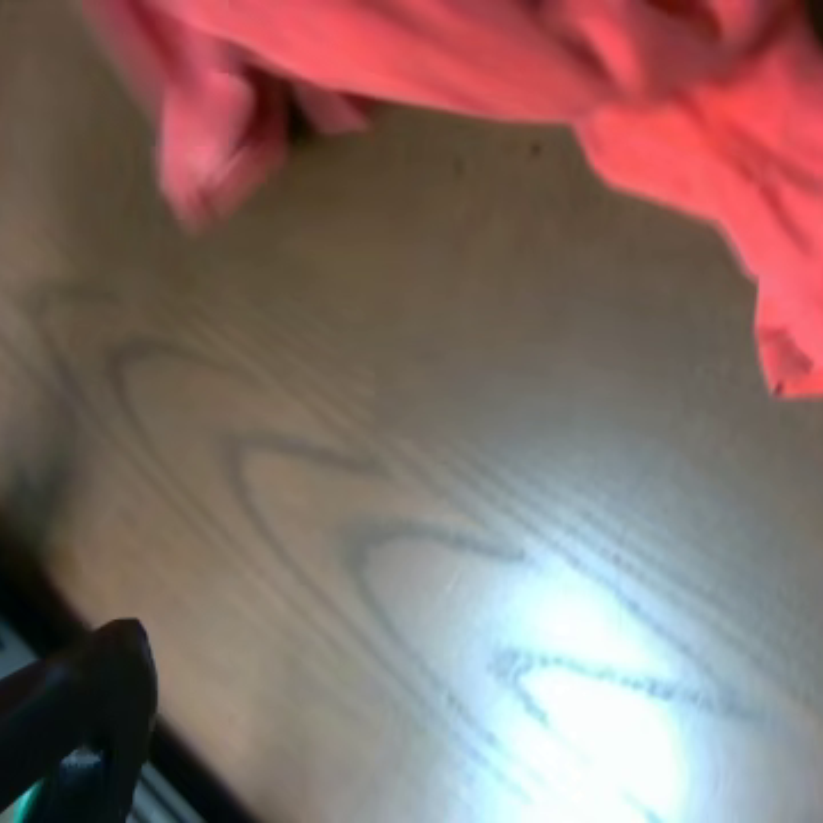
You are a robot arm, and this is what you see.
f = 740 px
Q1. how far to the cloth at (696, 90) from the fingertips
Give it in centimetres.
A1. 22.5

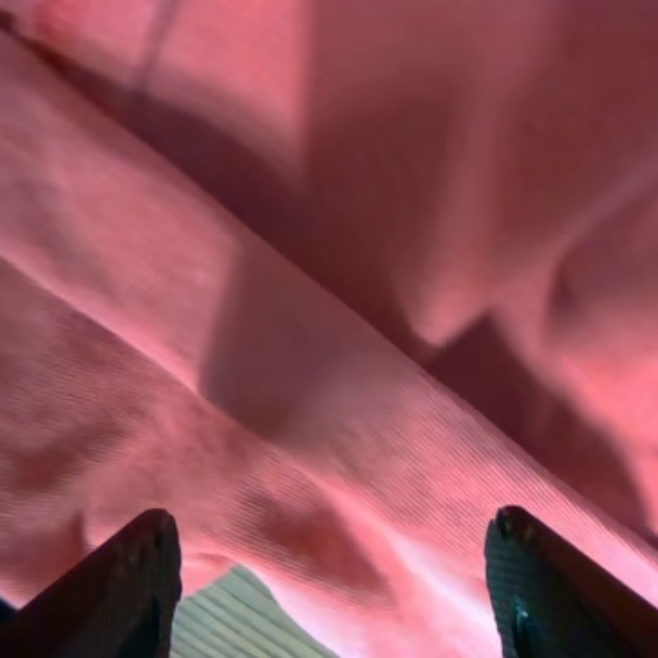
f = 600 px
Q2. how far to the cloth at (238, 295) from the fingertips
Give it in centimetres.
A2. 4.4

